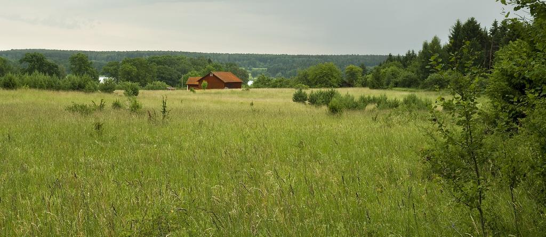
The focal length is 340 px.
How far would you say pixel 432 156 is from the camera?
10.0 feet

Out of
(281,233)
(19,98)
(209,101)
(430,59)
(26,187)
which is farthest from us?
(209,101)

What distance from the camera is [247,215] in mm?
3605

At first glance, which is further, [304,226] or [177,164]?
[177,164]

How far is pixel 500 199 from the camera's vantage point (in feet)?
12.8

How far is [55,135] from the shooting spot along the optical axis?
853 centimetres

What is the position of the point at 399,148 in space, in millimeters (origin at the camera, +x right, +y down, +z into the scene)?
(2676, 645, 7277)

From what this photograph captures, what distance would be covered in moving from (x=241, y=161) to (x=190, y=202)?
7.66 feet

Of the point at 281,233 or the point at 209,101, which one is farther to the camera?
the point at 209,101

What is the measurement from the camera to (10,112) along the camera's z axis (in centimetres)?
1319

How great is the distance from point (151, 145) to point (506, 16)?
7.00 m

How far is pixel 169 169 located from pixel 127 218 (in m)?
2.31

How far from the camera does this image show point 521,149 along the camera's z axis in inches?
143

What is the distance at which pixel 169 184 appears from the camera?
4609 millimetres

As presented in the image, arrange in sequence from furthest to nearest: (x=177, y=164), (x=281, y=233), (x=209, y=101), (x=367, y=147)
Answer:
1. (x=209, y=101)
2. (x=367, y=147)
3. (x=177, y=164)
4. (x=281, y=233)

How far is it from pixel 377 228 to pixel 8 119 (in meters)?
12.8

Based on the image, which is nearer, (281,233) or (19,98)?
(281,233)

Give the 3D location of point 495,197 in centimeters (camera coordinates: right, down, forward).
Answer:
(261, 92, 402)

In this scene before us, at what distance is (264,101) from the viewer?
30938mm

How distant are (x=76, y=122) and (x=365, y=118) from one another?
10.2m

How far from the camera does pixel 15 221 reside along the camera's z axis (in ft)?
11.2

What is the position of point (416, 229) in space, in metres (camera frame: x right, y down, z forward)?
(1.37, 1.06, 3.28)

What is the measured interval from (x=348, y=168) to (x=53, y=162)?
16.7 ft
